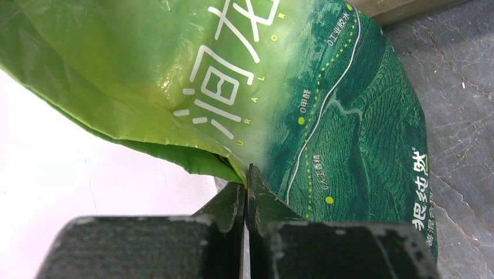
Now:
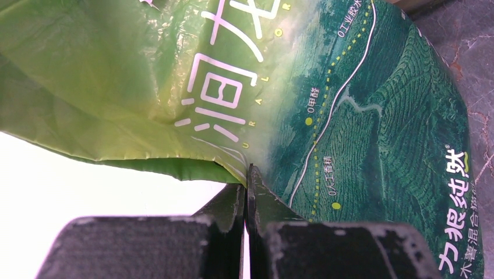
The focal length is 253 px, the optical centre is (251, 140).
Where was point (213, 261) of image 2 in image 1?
on the gripper
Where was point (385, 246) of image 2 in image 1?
on the gripper
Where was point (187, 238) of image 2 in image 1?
on the gripper
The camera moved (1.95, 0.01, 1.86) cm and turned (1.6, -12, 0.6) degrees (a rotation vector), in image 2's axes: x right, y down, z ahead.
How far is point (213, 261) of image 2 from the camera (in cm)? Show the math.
Same point in image 1: it moves with the camera, so can't triangulate
Depth ≈ 3.8 cm
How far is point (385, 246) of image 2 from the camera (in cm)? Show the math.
Same point in image 1: it moves with the camera, so can't triangulate
Depth ≈ 3.2 cm
